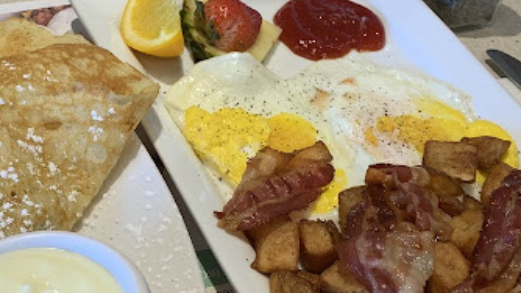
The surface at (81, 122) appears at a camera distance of 53.2 cm.
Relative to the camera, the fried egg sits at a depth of 59.4 cm.
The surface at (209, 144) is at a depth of 56.3 cm.
